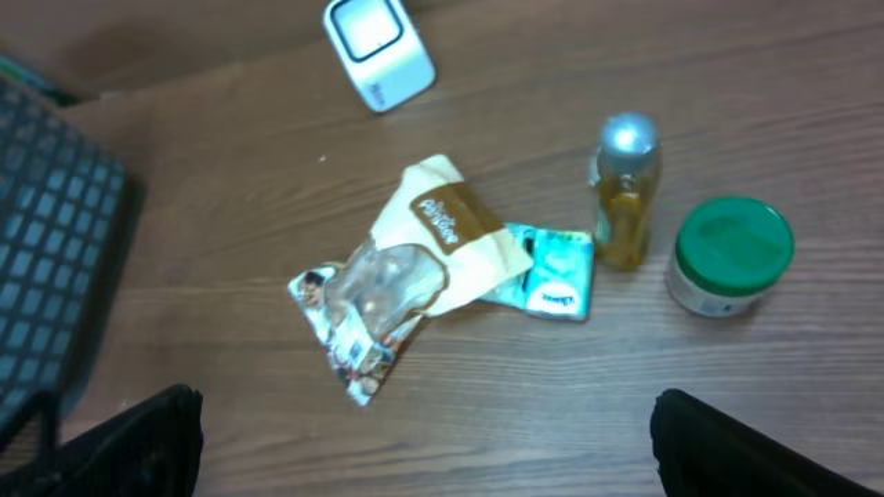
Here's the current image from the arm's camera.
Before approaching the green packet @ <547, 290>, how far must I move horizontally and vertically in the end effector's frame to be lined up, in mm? Move 91 millimeters right and 120 millimeters down.
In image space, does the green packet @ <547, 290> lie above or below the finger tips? The green packet @ <547, 290> appears above the finger tips in the image.
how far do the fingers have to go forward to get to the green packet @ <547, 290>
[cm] About 25.8 centimeters along the axis.
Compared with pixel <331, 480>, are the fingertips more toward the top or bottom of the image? The fingertips are closer to the top edge than pixel <331, 480>.
